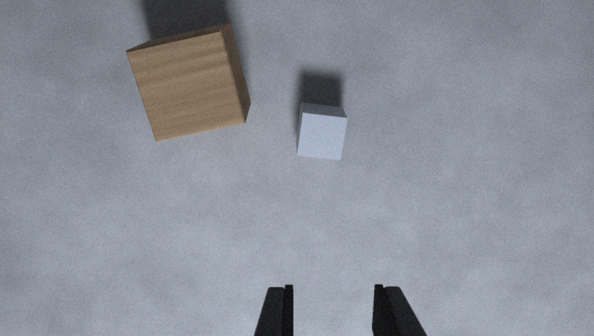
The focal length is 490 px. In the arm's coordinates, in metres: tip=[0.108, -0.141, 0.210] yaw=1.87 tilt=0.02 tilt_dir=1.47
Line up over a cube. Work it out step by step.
Cube: at (321, 131)
Going straight down, the gripper lands at: (304, 118)
Gap right in the image ~ 0.010 m
Gap up in the image ~ -0.008 m
Image right, in the arm's axes = (cos(yaw), sin(yaw)) = (cos(1.87), sin(1.87)) = (-0.295, 0.956)
Image up, in the arm's axes = (-sin(yaw), cos(yaw)) = (-0.956, -0.295)
Move = gap right * image right + gap up * image up = 0.010 * (-0.295, 0.956) + (-0.008) * (-0.956, -0.295) = (0.005, 0.012) m
New position = tip + move = (0.108, -0.141) + (0.005, 0.012) = (0.113, -0.129) m
Distance to move = sqrt(0.005**2 + 0.012**2) = 0.013 m
Lined up already (within 0.02 m)? 0.013 < 0.02, so yes
